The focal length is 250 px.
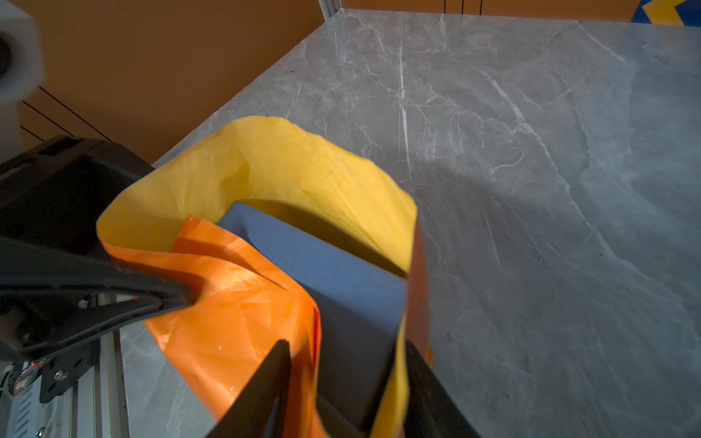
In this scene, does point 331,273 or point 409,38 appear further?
point 409,38

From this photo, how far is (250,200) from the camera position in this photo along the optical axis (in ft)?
0.534

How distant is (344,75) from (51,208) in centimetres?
44.3

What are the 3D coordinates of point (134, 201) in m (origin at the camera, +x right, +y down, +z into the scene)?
(-0.111, -0.006, 0.130)

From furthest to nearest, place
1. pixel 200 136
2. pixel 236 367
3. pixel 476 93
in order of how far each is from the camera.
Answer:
pixel 200 136, pixel 476 93, pixel 236 367

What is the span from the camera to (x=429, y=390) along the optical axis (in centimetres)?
6.8

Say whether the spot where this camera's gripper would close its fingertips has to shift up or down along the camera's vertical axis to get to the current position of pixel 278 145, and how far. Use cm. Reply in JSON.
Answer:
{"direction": "up", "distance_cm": 8.7}

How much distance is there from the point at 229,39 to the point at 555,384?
2.424ft

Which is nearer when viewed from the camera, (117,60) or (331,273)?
(331,273)

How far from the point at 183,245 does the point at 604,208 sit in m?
0.321

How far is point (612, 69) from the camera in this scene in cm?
27.8

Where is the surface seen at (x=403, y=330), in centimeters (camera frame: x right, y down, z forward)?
(2.2, 3.9, 8.8)

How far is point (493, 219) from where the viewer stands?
23.5 centimetres

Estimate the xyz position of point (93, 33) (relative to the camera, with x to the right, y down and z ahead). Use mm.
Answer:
(-453, -305, 445)

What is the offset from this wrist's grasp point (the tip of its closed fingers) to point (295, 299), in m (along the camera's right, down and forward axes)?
(-0.021, -0.016, 0.014)

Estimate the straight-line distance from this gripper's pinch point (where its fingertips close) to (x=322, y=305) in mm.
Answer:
22

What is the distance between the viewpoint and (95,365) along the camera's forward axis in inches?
11.96

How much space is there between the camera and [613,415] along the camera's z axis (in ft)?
0.492

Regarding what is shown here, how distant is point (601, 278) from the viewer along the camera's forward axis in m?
0.186

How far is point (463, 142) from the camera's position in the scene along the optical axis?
0.961ft

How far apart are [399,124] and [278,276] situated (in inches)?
11.49

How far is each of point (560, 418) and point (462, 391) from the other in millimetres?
56

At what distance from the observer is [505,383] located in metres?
0.173

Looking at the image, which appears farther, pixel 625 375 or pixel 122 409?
pixel 122 409

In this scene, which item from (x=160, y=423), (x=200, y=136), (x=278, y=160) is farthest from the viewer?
(x=200, y=136)

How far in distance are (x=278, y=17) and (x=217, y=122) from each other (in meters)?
0.292

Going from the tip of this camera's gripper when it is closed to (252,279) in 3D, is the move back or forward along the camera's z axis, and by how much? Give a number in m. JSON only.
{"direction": "forward", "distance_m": 0.023}
